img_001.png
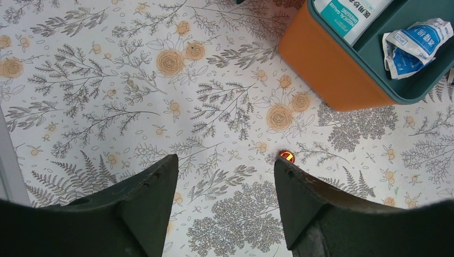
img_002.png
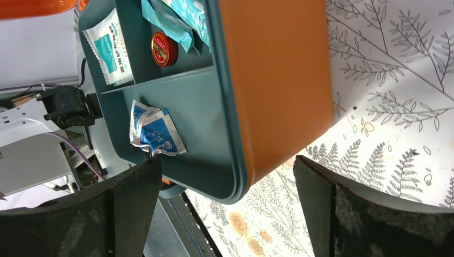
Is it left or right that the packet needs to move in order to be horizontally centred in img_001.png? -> left
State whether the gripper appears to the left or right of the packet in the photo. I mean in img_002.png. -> right
